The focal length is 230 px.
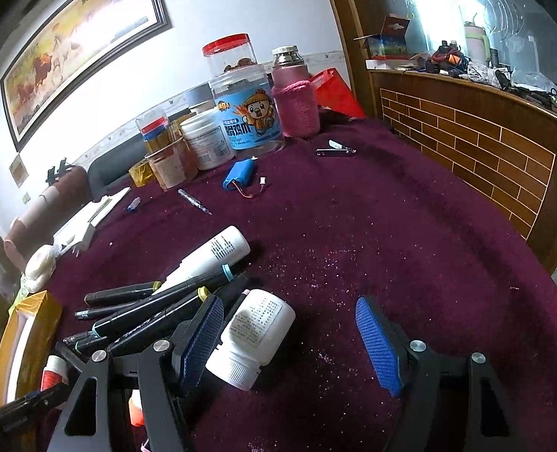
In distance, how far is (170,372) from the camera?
5.9cm

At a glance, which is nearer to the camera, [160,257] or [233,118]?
[160,257]

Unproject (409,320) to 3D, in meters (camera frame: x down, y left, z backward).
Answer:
(0.060, -0.083, -0.122)

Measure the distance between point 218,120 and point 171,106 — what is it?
4.504 feet

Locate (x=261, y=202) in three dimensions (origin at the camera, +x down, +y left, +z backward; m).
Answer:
(-0.028, 0.020, -0.275)

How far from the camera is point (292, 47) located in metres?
0.320

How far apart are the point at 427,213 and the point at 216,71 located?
37.5cm

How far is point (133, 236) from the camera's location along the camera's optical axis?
1.018 ft

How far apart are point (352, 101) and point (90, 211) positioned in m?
1.154

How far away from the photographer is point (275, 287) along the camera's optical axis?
17.3cm

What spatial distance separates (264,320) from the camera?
123 millimetres

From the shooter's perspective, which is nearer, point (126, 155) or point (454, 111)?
point (454, 111)

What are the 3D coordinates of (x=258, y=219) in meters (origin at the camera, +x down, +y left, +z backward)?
(-0.007, 0.022, -0.250)

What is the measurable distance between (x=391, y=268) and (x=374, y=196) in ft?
0.315

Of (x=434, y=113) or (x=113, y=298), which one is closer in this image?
(x=113, y=298)

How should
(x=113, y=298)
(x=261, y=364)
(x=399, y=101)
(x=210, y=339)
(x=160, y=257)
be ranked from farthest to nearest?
1. (x=399, y=101)
2. (x=160, y=257)
3. (x=113, y=298)
4. (x=261, y=364)
5. (x=210, y=339)

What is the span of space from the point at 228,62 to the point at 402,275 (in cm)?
38.9

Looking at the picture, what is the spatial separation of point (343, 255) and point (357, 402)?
0.113 meters

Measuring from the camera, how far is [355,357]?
0.380ft

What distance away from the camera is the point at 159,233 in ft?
0.953

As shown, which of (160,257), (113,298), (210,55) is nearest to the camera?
(113,298)

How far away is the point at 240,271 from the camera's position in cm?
19.7

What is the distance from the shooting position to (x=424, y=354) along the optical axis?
2.31 inches
